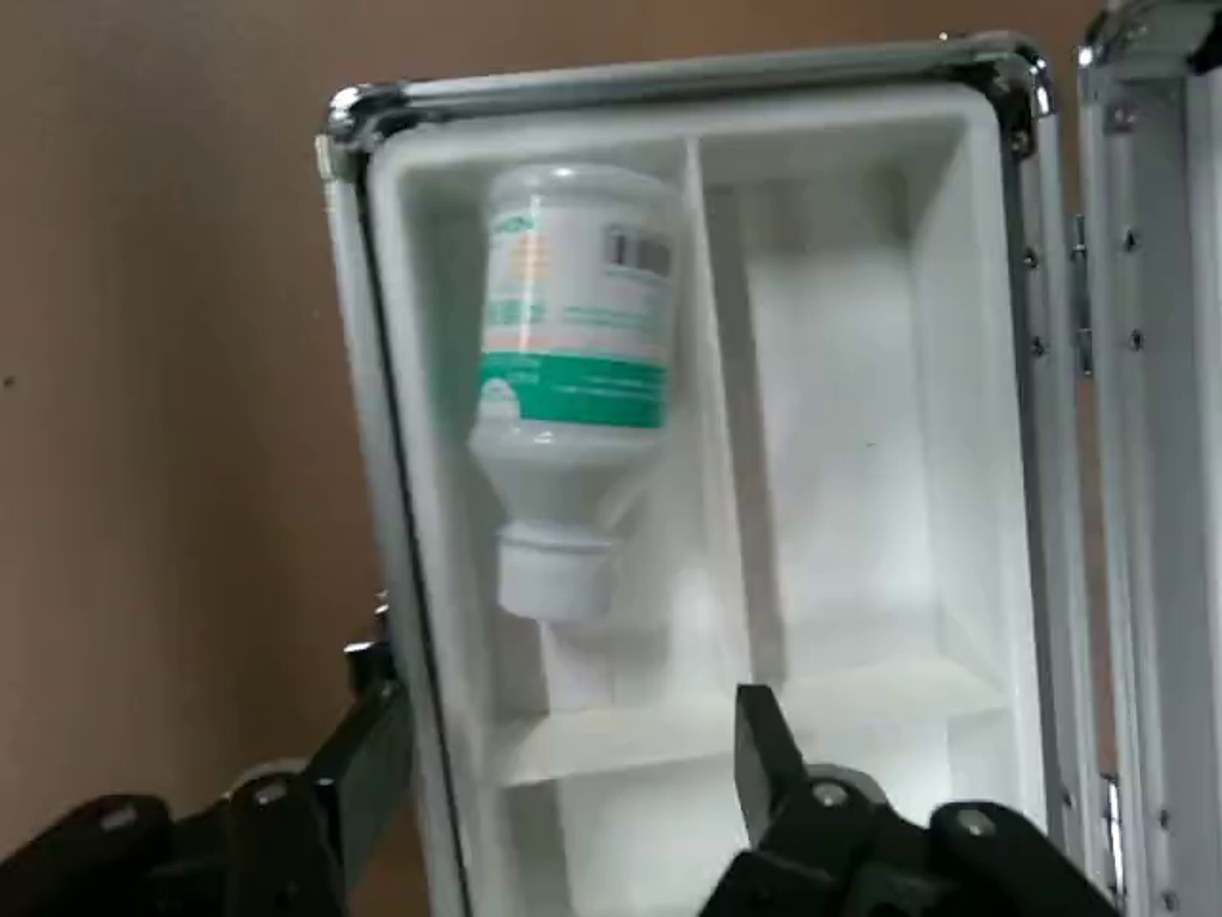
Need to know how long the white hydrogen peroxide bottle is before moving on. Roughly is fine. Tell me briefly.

0.10 m.

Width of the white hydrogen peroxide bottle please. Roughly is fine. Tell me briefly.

About 0.04 m across.

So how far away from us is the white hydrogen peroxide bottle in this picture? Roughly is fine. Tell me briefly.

0.16 m, roughly.

